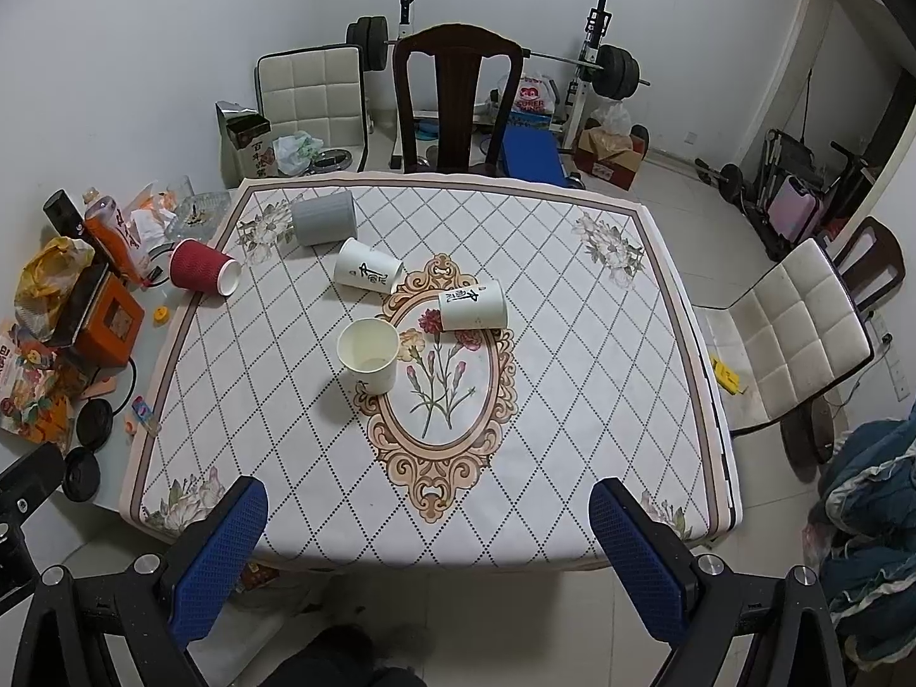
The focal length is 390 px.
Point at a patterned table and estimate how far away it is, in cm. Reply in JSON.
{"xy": [588, 420], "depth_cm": 50.3}
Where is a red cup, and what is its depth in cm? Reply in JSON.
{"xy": [202, 266], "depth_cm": 53.6}
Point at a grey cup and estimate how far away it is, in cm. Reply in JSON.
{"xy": [324, 218], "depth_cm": 58.1}
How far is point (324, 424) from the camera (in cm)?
49.3
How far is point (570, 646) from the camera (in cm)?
90.3
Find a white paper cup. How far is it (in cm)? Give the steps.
Position in the image: (369, 355)
Edge pixels: (351, 373), (397, 332)
Apparent span = √((397 - 351)² + (373 - 332)²) = 62 px
Physical span ≈ 7.5 cm
Distance = focal length · physical span / apparent span = 390 · 7.5 / 62 = 47.2 cm
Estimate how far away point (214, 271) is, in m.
0.538
